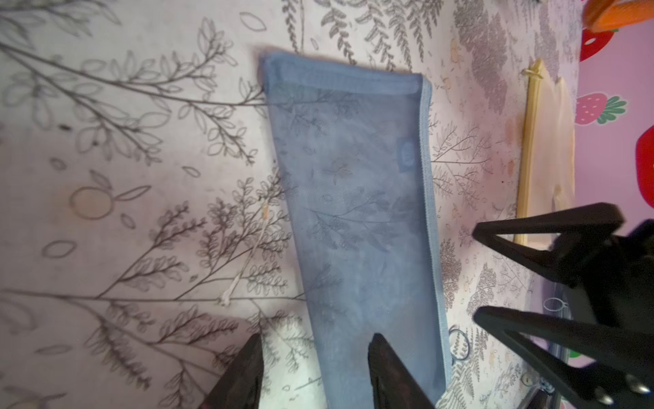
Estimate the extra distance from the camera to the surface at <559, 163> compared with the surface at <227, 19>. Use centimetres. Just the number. 23.6
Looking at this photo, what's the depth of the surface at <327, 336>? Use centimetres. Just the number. 11.8
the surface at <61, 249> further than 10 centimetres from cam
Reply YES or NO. NO
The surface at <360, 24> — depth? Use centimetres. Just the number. 12.3
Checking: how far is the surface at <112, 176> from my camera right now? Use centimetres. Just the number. 7.0
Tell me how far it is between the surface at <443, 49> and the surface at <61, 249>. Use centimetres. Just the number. 23.5
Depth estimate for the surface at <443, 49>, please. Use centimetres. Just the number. 17.3
